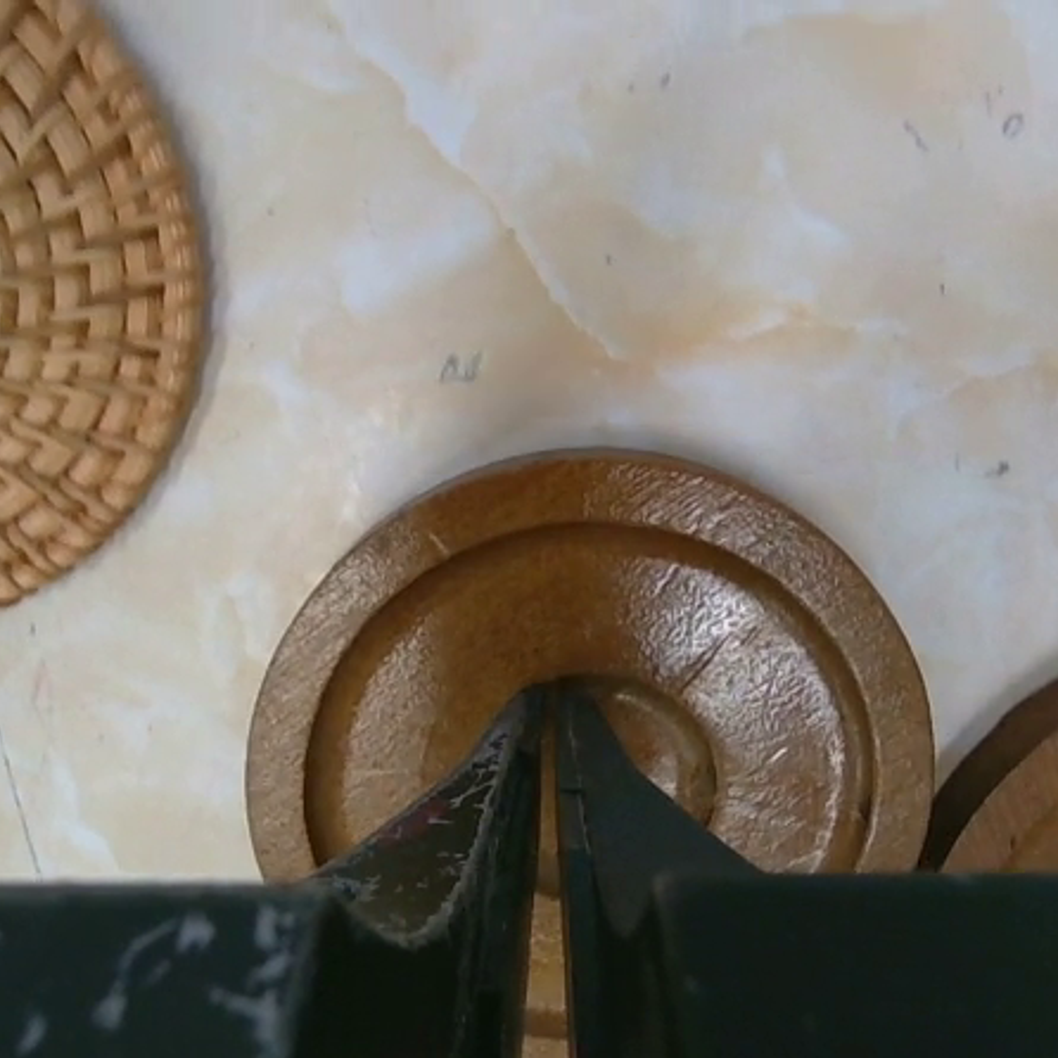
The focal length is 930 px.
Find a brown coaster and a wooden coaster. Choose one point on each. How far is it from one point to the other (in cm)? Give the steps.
Brown coaster: at (8, 259), depth ≈ 13.0 cm
Wooden coaster: at (746, 658), depth ≈ 14.6 cm
Difference in the image plane ≈ 12.1 cm
Depth difference = 14.6 − 13.0 = 1.6 cm
Distance = √(difference in the image plane² + depth difference²) = √(12.1² + 1.6²) = 12.2 cm
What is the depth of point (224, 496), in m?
0.14
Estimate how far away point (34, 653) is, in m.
0.15
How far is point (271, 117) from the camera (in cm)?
13.1
